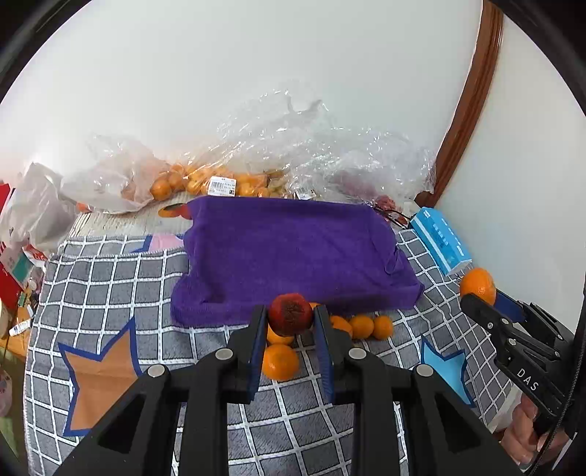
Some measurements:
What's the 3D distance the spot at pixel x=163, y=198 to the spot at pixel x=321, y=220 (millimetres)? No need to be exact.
306 mm

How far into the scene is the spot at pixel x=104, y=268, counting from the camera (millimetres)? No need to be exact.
251 mm

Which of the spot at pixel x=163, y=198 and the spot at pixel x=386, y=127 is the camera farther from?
The spot at pixel x=386, y=127

